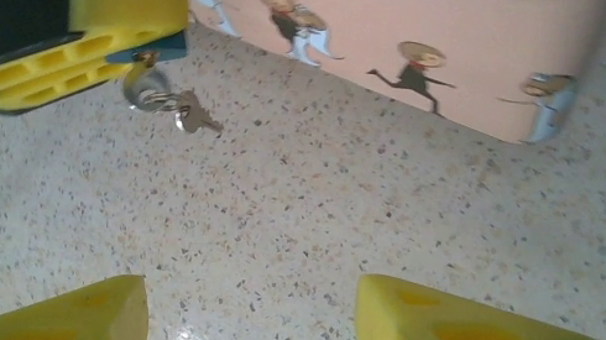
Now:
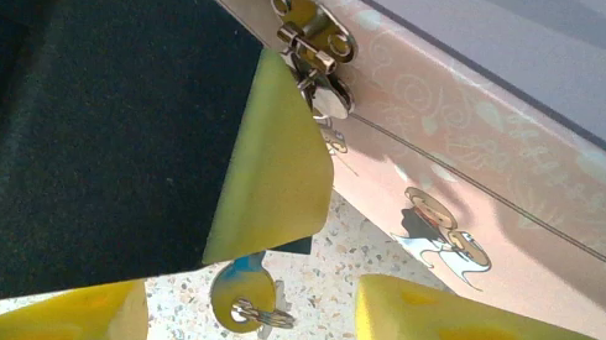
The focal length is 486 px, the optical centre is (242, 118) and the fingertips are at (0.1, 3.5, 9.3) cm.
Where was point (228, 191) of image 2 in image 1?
out of view
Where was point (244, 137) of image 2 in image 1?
out of view
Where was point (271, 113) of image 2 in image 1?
out of view
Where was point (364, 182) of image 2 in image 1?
[246, 13]
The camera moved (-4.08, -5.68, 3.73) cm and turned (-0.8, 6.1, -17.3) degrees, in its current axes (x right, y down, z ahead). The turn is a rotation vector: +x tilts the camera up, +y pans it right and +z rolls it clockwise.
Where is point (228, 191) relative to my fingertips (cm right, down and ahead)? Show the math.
Same point in image 1: out of view, so can't triangulate
Depth by eye ≈ 7.4 cm
Right of the camera = (x − centre x) × depth / focal length = (228 − 242) × 7.4 / 486 = -0.2 cm
Down from the camera = (y − centre y) × depth / focal length = (191 − 118) × 7.4 / 486 = 1.1 cm
From the fingertips = (right, down, depth) − fingertips = (-0.2, 1.1, 7.4) − (0.1, 3.5, 9.3) = (-0.3, -2.4, -1.9) cm
Is that point where the fingertips would close? no
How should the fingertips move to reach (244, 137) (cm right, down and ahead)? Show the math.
Same point in image 1: out of view, so can't triangulate
Depth by eye ≈ 7.6 cm
Right of the camera = (x − centre x) × depth / focal length = (244 − 242) × 7.6 / 486 = 0.0 cm
Down from the camera = (y − centre y) × depth / focal length = (137 − 118) × 7.6 / 486 = 0.3 cm
From the fingertips = (right, down, depth) − fingertips = (0.0, 0.3, 7.6) − (0.1, 3.5, 9.3) = (-0.1, -3.2, -1.7) cm
Is that point where the fingertips would close? no
